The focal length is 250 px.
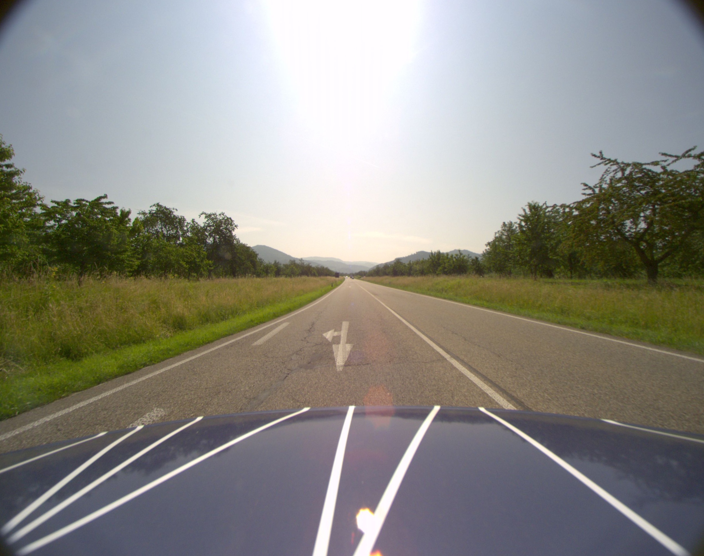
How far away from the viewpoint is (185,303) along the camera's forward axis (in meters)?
9.93

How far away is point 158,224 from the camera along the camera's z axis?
3848cm

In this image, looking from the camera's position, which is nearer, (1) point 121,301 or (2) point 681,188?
(1) point 121,301

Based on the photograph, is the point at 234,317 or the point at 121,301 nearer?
the point at 121,301

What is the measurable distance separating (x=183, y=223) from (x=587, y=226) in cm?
4481

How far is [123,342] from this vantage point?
6283mm

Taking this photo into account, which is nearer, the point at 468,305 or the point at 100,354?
the point at 100,354

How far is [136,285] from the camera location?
9263 mm

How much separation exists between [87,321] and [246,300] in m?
7.30

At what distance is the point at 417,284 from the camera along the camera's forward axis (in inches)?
1247

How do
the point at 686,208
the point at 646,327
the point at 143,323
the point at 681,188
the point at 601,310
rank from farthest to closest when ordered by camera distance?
the point at 681,188
the point at 686,208
the point at 601,310
the point at 646,327
the point at 143,323

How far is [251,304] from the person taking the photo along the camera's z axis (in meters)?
12.8

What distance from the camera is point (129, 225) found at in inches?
629

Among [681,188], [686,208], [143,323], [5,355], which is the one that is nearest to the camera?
[5,355]

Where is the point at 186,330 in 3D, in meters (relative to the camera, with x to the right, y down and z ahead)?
(-5.38, 1.70, 8.21)

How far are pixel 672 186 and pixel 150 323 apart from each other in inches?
1068

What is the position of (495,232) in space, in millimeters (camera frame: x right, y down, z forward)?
(28740, -9112, 50423)

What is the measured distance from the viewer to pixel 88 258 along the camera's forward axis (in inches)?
552

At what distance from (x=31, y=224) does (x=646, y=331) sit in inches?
925

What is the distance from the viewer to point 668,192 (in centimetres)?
1541

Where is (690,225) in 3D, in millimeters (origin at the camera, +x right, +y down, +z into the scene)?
(22214, -3443, 16591)

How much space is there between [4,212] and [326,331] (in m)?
12.2

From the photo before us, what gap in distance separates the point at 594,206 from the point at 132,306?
87.1 feet
